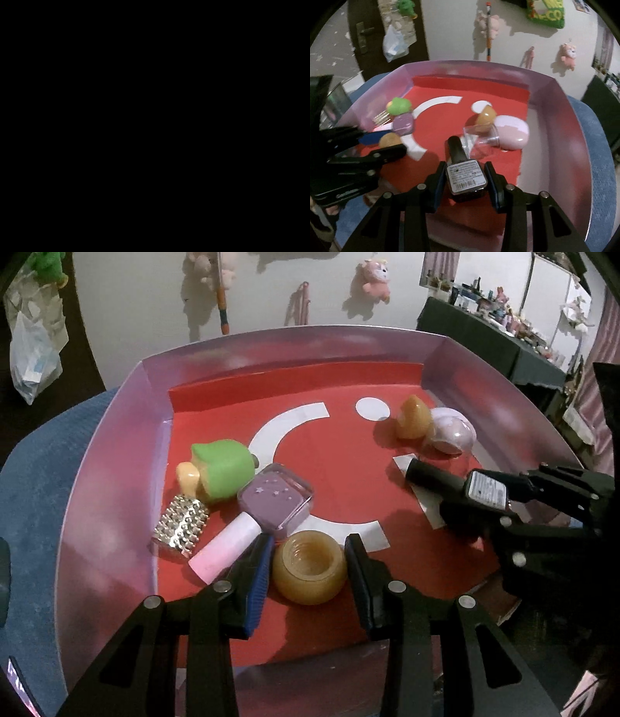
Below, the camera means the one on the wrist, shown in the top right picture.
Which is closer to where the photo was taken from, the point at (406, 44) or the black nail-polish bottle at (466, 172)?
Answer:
I'd say the black nail-polish bottle at (466, 172).
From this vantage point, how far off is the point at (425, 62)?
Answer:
0.202 m, roughly.
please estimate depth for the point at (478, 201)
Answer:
Roughly 0.107 m from the viewpoint.
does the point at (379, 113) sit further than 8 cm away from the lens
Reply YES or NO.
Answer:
YES
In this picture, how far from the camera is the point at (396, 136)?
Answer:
0.145 m or so.
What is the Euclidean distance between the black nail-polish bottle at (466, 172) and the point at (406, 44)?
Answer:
Somewhere around 0.998 m.
